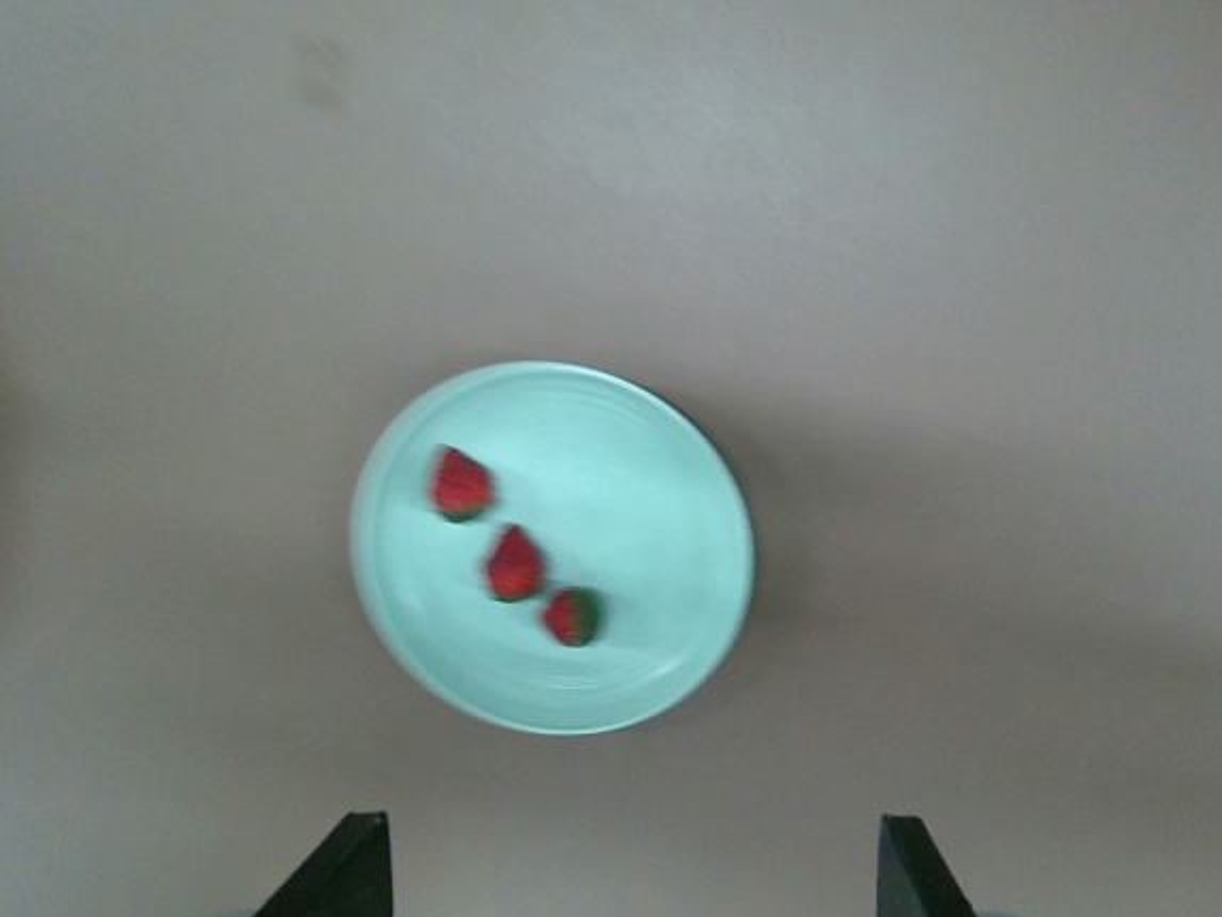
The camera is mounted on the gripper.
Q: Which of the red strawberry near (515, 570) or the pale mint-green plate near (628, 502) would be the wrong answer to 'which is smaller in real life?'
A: The pale mint-green plate
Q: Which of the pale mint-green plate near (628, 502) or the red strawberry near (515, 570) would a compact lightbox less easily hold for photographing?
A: The pale mint-green plate
